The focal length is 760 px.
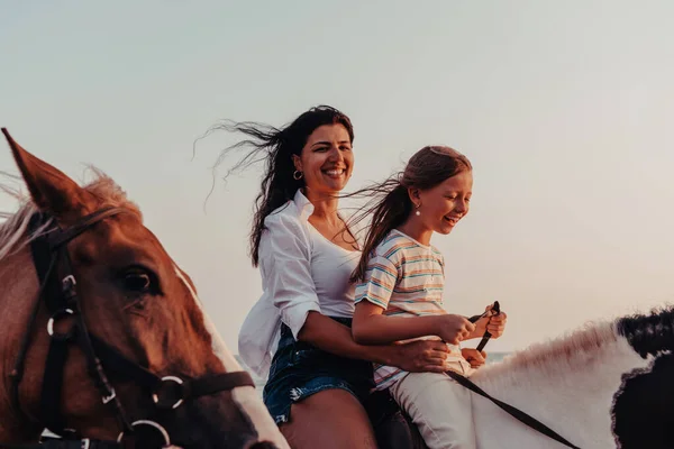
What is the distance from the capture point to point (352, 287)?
4.48 m

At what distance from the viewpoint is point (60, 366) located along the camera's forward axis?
265cm

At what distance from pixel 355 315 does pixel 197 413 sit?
138cm

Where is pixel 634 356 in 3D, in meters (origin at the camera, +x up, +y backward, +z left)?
(-0.61, -3.51, -1.37)

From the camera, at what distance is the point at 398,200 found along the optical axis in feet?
14.4

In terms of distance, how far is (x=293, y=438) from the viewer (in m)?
3.78

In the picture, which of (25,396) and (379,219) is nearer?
(25,396)

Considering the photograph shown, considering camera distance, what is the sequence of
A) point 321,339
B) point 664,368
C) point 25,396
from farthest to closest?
point 321,339
point 664,368
point 25,396

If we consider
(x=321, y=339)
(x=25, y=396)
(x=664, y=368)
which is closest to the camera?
(x=25, y=396)

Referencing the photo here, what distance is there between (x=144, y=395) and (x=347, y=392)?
1.45m

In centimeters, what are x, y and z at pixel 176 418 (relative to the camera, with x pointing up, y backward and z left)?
(-68, -269, 56)

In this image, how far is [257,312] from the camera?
464 centimetres

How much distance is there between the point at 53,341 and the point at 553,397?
230cm

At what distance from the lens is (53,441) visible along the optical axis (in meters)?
2.62

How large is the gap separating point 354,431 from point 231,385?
3.66 feet

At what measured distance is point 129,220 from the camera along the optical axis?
9.64 feet

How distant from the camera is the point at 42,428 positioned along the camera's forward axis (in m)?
2.76

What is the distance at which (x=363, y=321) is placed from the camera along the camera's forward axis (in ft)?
12.6

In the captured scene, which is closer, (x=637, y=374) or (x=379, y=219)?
(x=637, y=374)

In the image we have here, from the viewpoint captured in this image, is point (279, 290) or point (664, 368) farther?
point (279, 290)

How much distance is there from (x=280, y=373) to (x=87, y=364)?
164cm

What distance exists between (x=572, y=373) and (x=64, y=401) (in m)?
2.30

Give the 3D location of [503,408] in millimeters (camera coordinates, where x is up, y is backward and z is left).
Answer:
(-878, -3643, -798)
